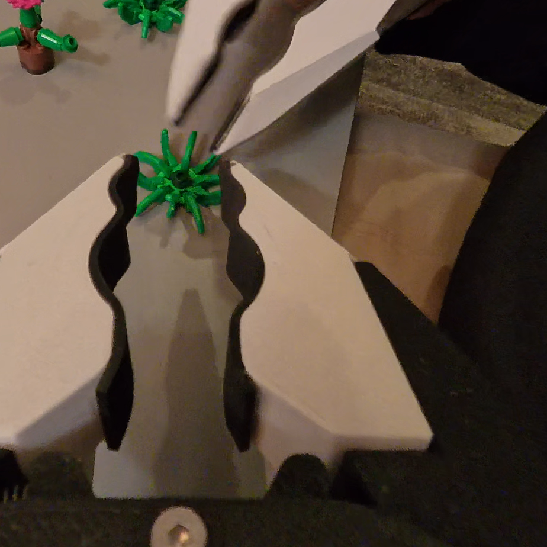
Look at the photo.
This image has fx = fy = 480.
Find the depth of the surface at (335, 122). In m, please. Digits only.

0.230

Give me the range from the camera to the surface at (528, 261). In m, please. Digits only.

0.193

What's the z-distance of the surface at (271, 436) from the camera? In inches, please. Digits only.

3.0

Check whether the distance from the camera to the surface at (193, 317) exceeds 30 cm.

no

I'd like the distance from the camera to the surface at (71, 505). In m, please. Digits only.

0.053

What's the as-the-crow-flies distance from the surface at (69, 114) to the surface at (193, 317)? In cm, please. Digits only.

10.6

